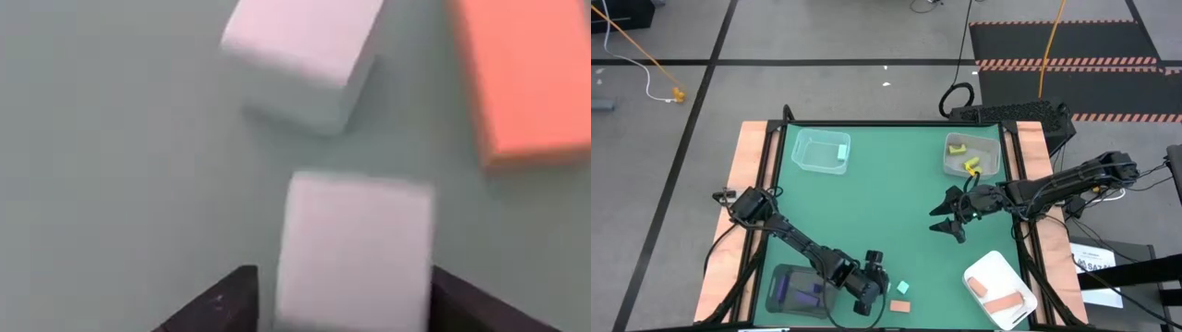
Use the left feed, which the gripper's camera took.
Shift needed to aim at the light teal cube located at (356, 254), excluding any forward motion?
0.1 in right / 0.6 in up.

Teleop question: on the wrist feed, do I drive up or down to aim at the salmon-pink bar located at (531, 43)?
Up.

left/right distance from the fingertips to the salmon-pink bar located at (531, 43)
2.0 in right.

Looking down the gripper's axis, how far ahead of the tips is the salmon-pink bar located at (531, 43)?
1.2 in.

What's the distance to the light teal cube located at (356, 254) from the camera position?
3.8 in.

